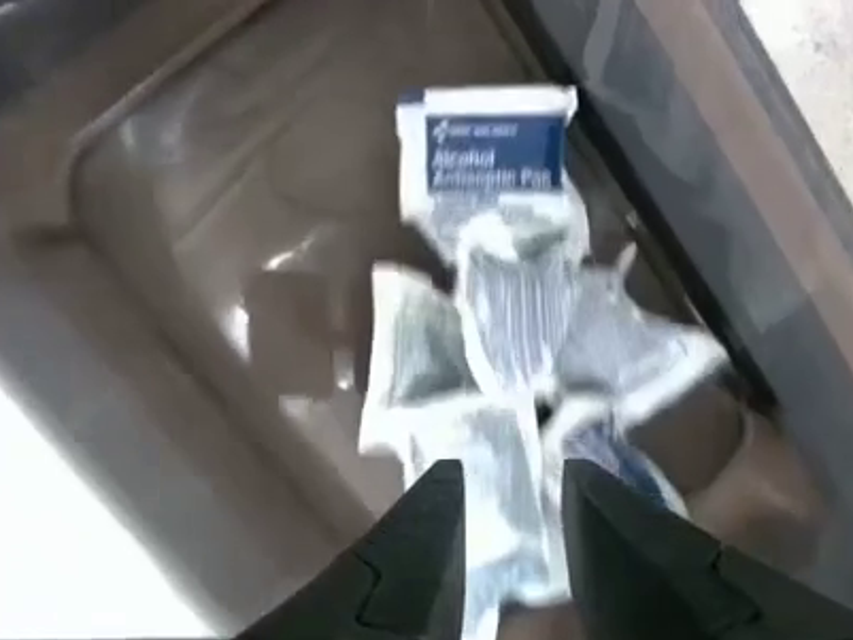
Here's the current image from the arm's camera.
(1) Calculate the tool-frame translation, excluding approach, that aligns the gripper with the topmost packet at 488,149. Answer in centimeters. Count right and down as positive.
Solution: (-0.3, -5.0)
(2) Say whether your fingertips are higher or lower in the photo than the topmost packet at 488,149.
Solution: Lower.
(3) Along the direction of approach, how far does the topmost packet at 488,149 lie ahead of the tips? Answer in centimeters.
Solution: 8.5
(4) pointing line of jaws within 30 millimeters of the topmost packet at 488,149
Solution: No.
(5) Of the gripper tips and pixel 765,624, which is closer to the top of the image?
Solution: The gripper tips.
